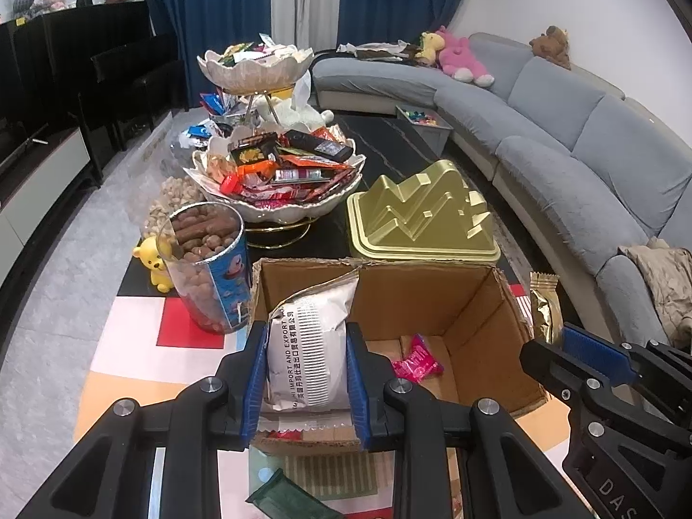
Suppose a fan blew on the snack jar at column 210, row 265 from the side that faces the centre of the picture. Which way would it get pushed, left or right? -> left
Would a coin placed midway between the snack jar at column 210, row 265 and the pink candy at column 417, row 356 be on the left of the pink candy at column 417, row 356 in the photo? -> yes
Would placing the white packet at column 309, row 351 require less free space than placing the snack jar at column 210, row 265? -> yes
